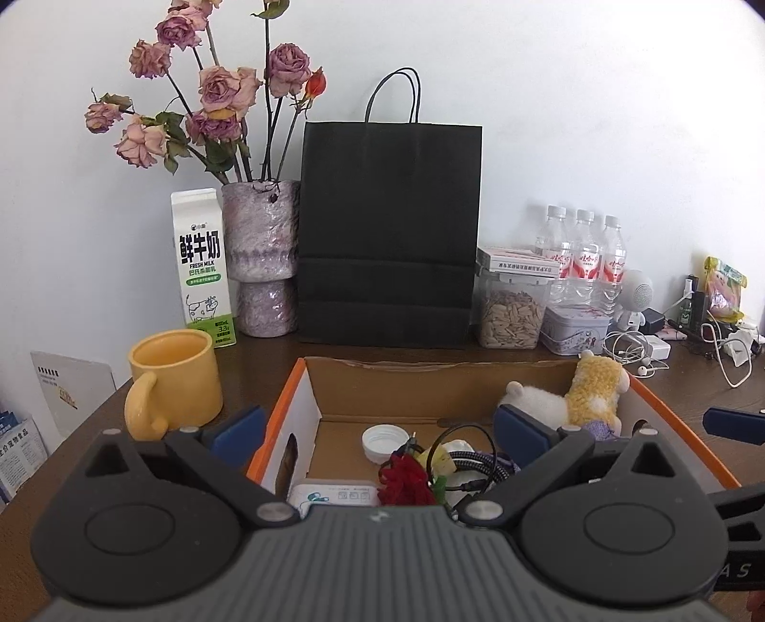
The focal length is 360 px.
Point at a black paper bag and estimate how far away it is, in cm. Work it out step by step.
Position in the image: (390, 235)
Endpoints: (300, 201), (478, 211)
Span in the image = √((478 - 300)² + (211 - 201)²) = 178 px
True span ≈ 24.7 cm
Distance from the camera = focal length · true span / span in the image = 360 · 24.7 / 178 = 50.0 cm
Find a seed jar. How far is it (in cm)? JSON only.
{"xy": [512, 311], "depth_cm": 50.3}
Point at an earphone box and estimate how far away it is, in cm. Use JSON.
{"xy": [335, 495], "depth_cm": 20.1}
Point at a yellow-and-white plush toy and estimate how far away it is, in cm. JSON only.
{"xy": [574, 400], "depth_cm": 28.2}
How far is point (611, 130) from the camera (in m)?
0.503
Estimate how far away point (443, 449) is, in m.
0.210
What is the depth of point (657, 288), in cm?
60.1
